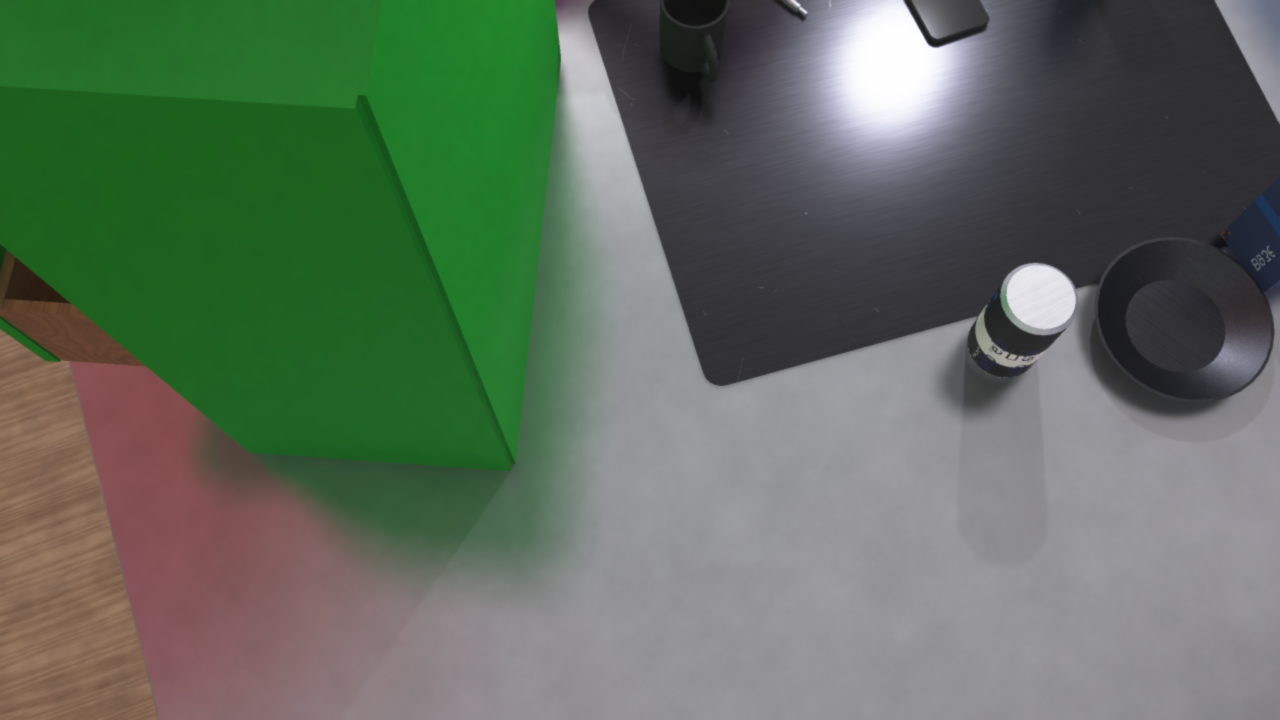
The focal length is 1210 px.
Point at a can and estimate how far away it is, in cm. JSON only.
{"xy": [1022, 320], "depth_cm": 102.2}
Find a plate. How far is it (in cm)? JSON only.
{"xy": [1184, 319], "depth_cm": 114.8}
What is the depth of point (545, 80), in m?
1.13
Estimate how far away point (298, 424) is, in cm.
100.7
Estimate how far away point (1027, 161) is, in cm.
120.6
